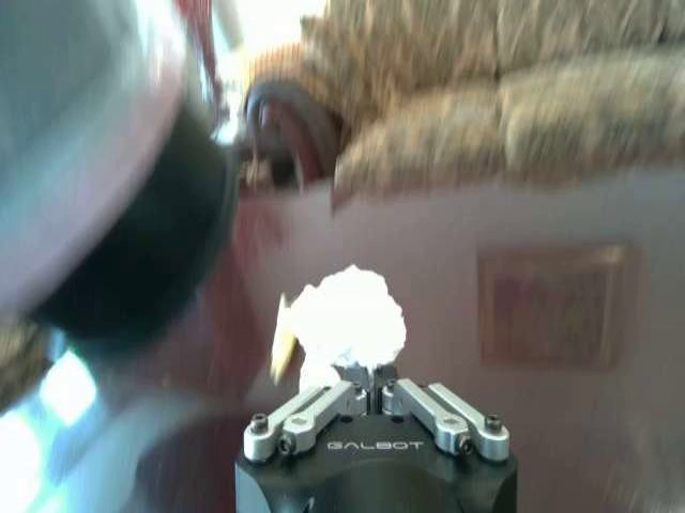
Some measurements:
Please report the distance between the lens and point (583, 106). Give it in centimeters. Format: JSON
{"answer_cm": 93.7}
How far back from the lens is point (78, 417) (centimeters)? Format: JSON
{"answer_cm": 41.2}
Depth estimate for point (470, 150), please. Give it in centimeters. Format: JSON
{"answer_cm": 102.6}
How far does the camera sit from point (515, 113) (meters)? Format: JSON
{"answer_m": 1.037}
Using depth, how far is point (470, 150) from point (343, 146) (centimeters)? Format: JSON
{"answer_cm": 44.3}
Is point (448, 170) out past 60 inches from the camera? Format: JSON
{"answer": false}
